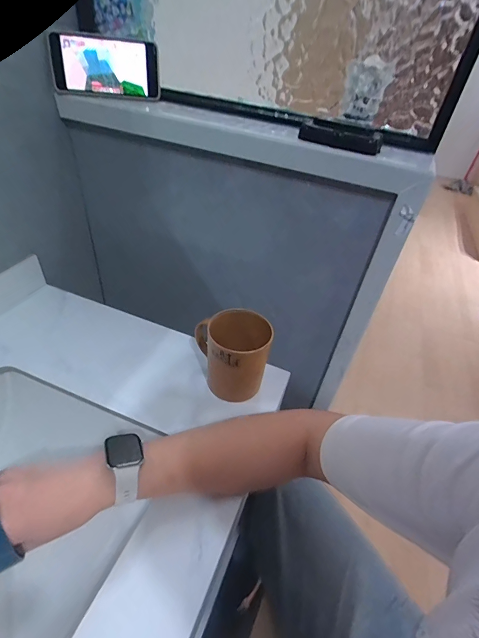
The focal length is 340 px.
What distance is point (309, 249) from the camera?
1.834ft

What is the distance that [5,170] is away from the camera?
1.772 ft

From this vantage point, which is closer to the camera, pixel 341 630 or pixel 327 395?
pixel 341 630

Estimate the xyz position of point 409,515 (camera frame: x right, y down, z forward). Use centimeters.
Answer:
(14.4, 16.6, 28.2)

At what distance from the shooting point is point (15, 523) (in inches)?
10.62

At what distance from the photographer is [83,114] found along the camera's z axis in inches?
22.48

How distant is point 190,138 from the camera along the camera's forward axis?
0.539 meters

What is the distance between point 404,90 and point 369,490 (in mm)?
485

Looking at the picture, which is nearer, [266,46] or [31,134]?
[266,46]

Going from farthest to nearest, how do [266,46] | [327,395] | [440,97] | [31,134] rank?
[327,395] → [31,134] → [266,46] → [440,97]

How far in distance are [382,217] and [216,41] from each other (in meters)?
0.384

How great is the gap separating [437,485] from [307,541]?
15.66 inches

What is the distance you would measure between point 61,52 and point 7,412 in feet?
1.843

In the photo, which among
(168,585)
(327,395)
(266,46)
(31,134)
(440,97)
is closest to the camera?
(168,585)

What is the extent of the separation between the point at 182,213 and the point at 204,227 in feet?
0.168

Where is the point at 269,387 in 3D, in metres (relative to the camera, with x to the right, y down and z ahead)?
(0.046, 0.104, 0.512)

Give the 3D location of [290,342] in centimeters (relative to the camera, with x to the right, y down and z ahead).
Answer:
(10.1, 4.7, 67.5)

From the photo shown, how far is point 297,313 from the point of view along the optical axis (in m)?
0.640

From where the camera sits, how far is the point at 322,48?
0.465 meters

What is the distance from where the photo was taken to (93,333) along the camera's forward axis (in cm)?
55.2

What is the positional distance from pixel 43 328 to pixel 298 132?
0.494 meters

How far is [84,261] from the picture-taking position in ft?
2.443

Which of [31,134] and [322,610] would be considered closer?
[322,610]
